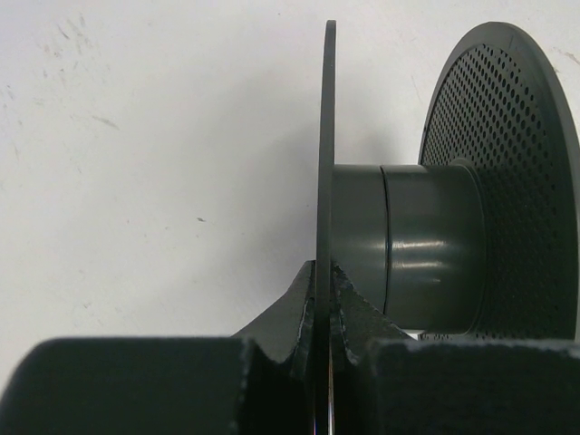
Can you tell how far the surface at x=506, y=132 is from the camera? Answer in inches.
5.2 inches
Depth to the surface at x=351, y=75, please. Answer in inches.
12.4 inches
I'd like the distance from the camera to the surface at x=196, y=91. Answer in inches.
13.3 inches
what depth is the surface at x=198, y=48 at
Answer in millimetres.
339 millimetres
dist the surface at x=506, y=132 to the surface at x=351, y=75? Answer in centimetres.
20.2 centimetres
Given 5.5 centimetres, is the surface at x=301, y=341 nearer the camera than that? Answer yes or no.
no
